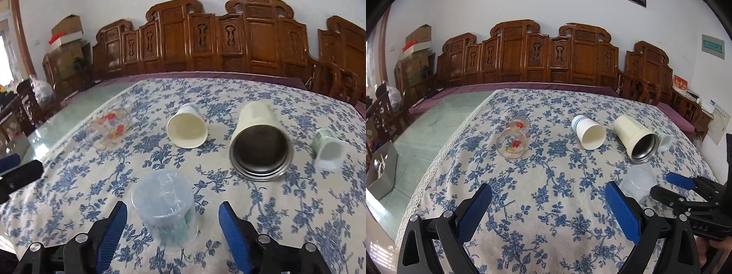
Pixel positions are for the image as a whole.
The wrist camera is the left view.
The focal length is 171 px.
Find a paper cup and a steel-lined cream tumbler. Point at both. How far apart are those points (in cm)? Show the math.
Paper cup: at (188, 130), depth ≈ 30.2 cm
Steel-lined cream tumbler: at (259, 141), depth ≈ 22.9 cm
Gap in the image plane ≈ 10.5 cm
Depth gap = 30.2 − 22.9 = 7.3 cm
Distance = √(gap in the image plane² + depth gap²) = √(10.5² + 7.3²) = 12.8 cm
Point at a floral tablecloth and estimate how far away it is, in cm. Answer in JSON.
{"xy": [312, 225], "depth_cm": 15.8}
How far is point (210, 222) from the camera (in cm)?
20.1
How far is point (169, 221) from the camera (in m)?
0.133
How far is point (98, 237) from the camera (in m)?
0.076
